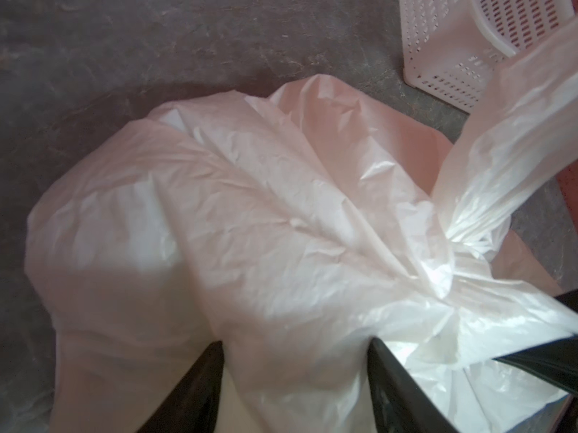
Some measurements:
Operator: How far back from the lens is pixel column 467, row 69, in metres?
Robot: 0.263 m
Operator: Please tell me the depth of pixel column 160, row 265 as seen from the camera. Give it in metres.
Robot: 0.093 m
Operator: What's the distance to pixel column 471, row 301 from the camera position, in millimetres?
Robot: 89 mm
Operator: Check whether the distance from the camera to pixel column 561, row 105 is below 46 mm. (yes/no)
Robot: No
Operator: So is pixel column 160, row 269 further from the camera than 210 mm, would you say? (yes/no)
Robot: No
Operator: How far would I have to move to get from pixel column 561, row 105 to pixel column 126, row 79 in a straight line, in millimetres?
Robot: 240 mm
